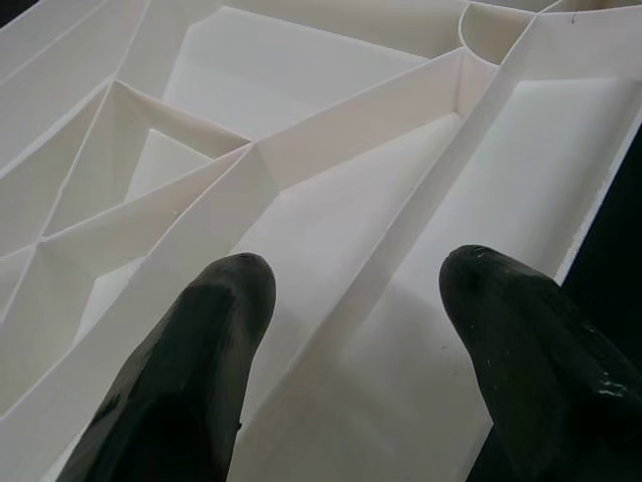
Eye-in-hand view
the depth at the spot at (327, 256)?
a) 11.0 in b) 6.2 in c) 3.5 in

b

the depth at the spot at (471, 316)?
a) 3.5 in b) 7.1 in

a

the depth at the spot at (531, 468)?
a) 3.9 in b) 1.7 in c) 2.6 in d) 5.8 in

c

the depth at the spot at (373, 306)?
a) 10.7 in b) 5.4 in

b

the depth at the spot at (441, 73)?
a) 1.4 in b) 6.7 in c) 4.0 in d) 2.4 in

b

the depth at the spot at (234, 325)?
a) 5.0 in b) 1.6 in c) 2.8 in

c

